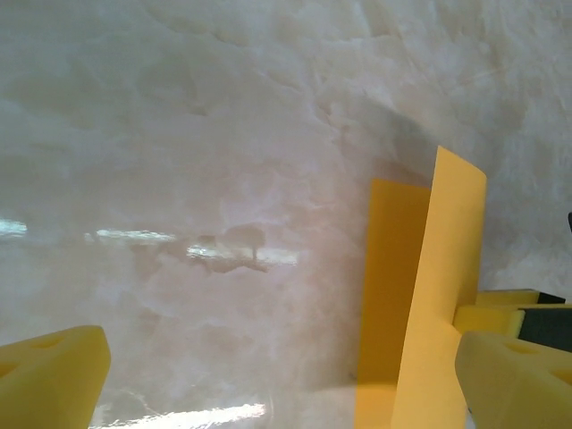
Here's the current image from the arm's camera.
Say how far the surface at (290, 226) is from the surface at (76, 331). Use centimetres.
approx. 14.6 centimeters
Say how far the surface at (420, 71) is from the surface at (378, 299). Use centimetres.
approx. 18.4 centimeters
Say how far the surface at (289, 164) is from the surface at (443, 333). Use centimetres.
approx. 13.4 centimeters
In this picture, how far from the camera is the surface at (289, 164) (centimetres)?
approx. 21.7 centimeters
